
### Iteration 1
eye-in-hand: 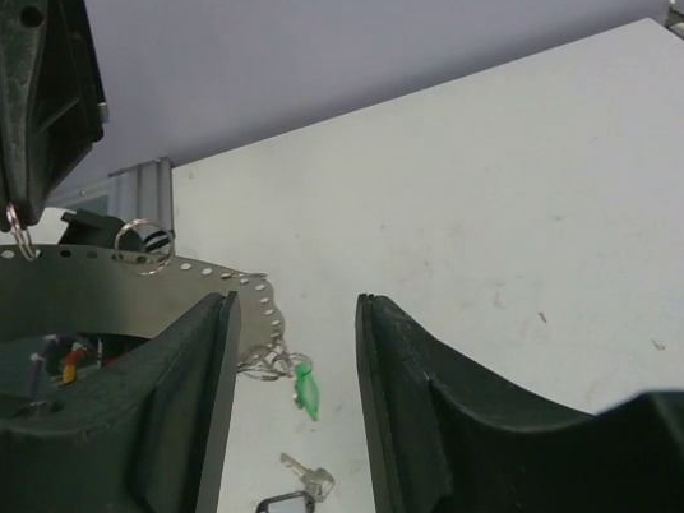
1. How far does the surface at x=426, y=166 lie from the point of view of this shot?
From where the picture was taken, the surface at x=426, y=166 is about 67.3 centimetres away.
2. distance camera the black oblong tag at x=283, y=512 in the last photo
The black oblong tag at x=283, y=512 in the last photo has a depth from the camera of 44.1 centimetres.
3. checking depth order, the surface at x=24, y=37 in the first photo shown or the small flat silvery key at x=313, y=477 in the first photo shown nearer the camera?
Comparing how far the surface at x=24, y=37 in the first photo shown and the small flat silvery key at x=313, y=477 in the first photo shown are from the camera, the nearer is the surface at x=24, y=37 in the first photo shown.

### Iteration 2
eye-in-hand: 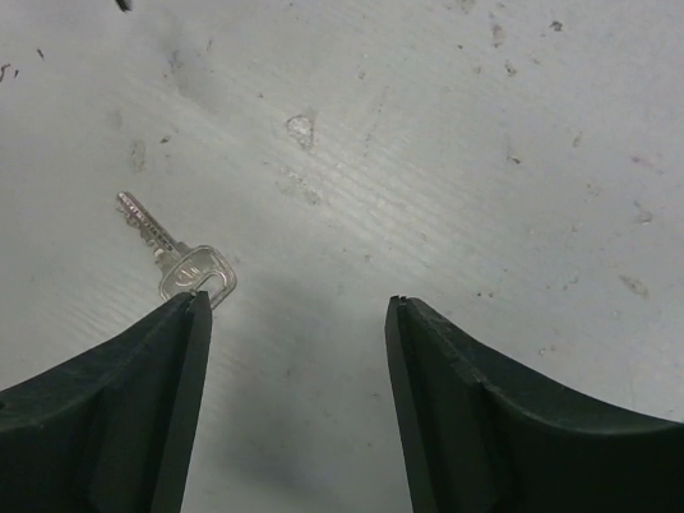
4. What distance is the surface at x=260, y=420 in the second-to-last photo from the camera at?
The estimated depth of the surface at x=260, y=420 in the second-to-last photo from the camera is 49.9 centimetres.
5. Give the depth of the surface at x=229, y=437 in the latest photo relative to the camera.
The surface at x=229, y=437 in the latest photo lies at roughly 18.6 centimetres from the camera.
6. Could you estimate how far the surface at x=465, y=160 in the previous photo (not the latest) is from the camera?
Looking through the camera, the surface at x=465, y=160 in the previous photo (not the latest) is about 66.7 centimetres away.
